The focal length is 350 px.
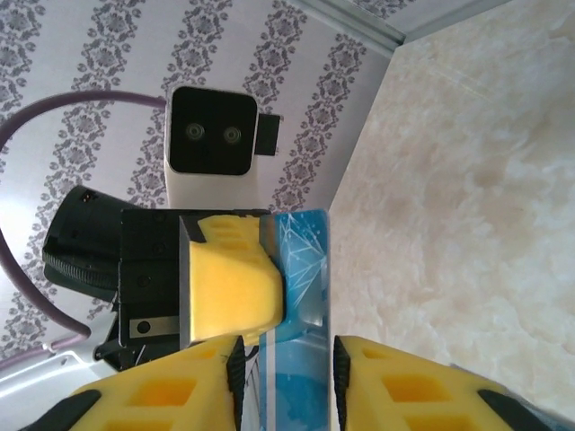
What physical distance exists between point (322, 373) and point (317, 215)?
4.0 cm

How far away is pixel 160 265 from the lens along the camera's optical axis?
0.170 m

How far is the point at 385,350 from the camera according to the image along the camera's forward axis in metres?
0.079

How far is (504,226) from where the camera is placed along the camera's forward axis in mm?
317

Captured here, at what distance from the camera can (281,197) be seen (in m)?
0.730

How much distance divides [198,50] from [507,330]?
0.620m

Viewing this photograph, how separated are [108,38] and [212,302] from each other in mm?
650

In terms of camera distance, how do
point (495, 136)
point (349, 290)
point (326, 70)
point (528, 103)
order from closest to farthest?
point (528, 103), point (495, 136), point (349, 290), point (326, 70)

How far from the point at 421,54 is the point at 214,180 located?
1.665ft

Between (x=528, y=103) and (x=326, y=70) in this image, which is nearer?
(x=528, y=103)

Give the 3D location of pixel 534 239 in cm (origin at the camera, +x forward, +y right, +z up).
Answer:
(28.6, 20.2, -1.6)

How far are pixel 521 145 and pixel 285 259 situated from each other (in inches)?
13.02

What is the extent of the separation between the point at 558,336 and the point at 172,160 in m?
0.282

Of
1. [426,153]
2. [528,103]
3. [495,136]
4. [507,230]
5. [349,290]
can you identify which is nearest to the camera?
[507,230]

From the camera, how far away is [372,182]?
57.4 cm

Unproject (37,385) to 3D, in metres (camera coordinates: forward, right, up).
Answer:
(0.291, -0.208, -0.138)

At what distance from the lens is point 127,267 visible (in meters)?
0.165

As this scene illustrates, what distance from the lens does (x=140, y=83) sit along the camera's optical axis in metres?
0.617

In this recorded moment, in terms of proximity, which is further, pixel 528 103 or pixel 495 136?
pixel 495 136

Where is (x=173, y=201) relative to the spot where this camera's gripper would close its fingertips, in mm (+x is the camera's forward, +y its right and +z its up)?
(90, -60, 45)

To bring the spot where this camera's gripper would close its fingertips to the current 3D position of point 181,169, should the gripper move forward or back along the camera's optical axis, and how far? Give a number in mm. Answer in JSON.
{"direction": "forward", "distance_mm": 84}

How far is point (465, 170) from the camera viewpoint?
1.263 feet

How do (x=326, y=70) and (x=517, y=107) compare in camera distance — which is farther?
(x=326, y=70)

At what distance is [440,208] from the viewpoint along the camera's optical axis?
40.4 cm

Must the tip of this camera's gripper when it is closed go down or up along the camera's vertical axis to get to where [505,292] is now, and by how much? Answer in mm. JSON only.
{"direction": "down", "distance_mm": 26}

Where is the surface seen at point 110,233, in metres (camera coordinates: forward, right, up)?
(0.226, -0.114, -0.009)

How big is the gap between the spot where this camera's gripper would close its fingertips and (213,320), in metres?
0.024
